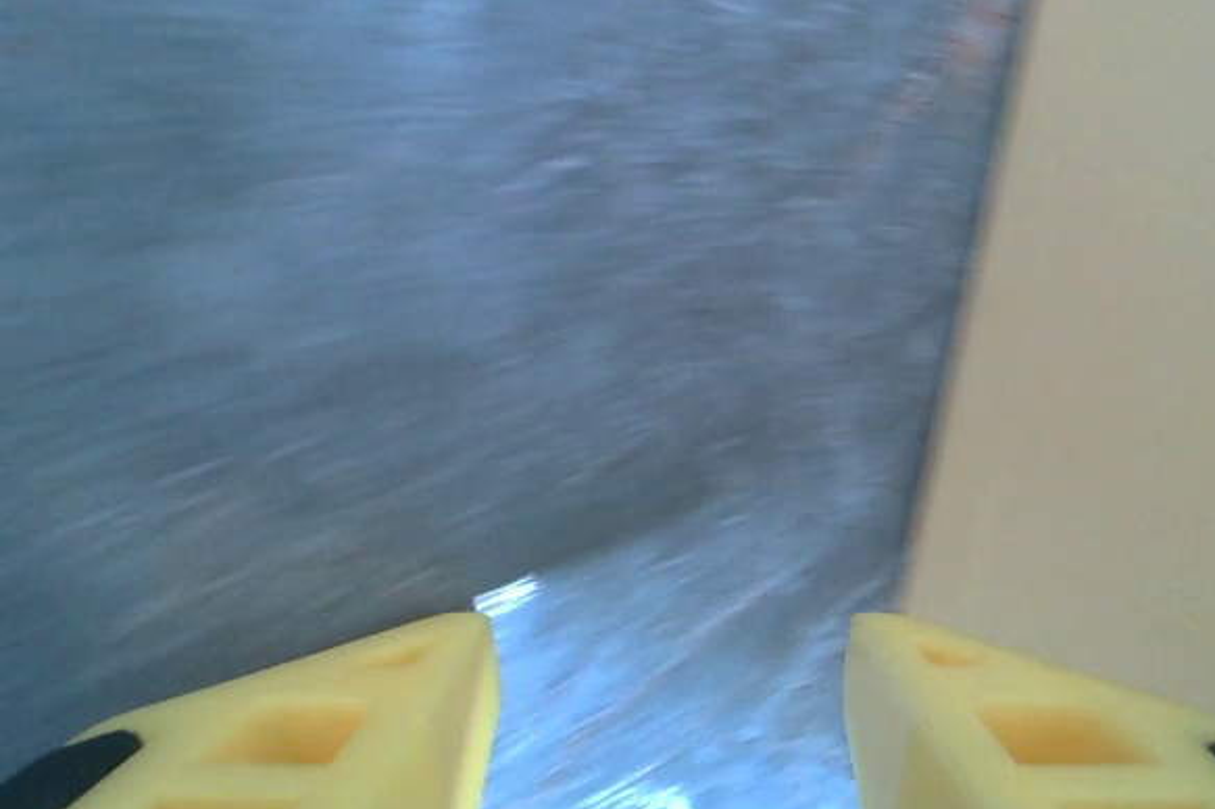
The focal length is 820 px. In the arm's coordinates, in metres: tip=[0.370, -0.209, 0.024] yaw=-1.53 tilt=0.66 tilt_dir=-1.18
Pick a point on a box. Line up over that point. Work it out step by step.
Box: at (1168, 305)
Going straight down, the gripper lands at: (611, 606)
Gap right in the image ≈ 0.065 m
Gap up in the image ≈ 0.035 m
Image right, in the arm's axes = (cos(yaw), sin(yaw)) = (cos(-1.53), sin(-1.53)) = (0.041, -0.999)
Image up, in the arm's axes = (-sin(yaw), cos(yaw)) = (0.999, 0.041)
Move = gap right × image right + gap up × image up = 0.065 × (0.041, -0.999) + 0.035 × (0.999, 0.041) = (0.038, -0.064) m
Goal = tip + move = (0.370, -0.209) + (0.038, -0.064) = (0.408, -0.273) m
Length of the move = √(0.038² + (-0.064)²) = 0.074 m
Lined up before the move (within 0.02 m)? 0.074 ≥ 0.02, so no
